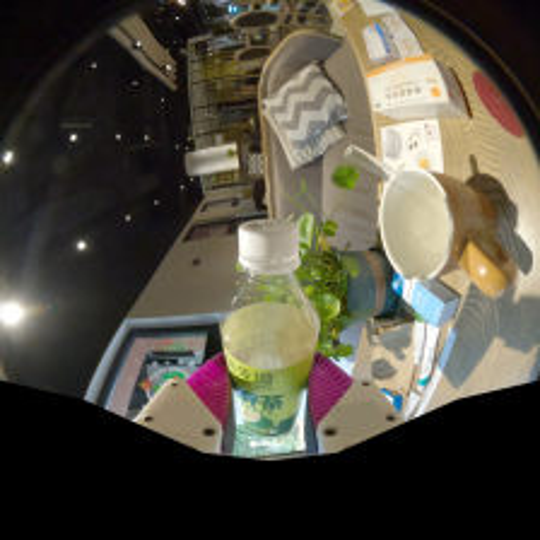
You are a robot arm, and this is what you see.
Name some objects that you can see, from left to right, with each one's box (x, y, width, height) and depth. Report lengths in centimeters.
- chevron pillow: [263, 63, 84, 106]; 77.6 cm
- green potted plant: [284, 164, 114, 198]; 29.5 cm
- white paper card: [381, 118, 63, 56]; 20.8 cm
- blue white box: [393, 275, 67, 53]; 19.6 cm

